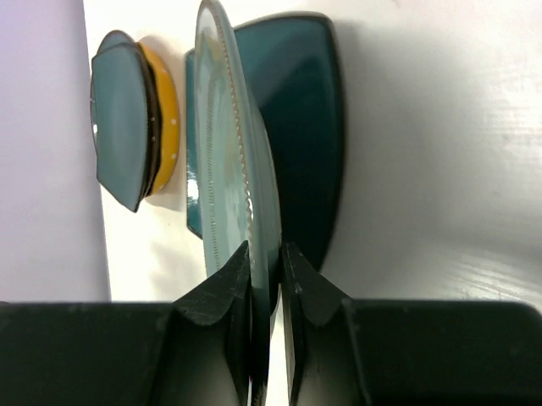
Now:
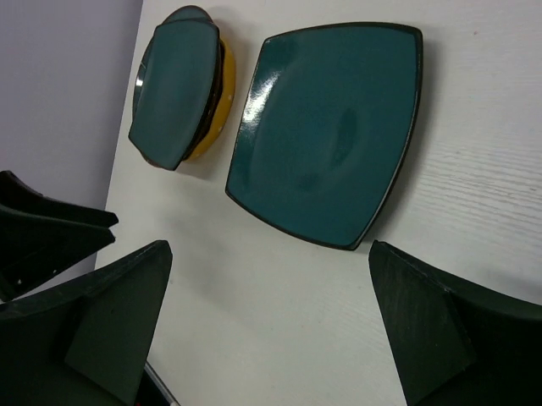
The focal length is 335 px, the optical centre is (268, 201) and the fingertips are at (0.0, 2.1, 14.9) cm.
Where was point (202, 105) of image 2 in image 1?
[145, 132]
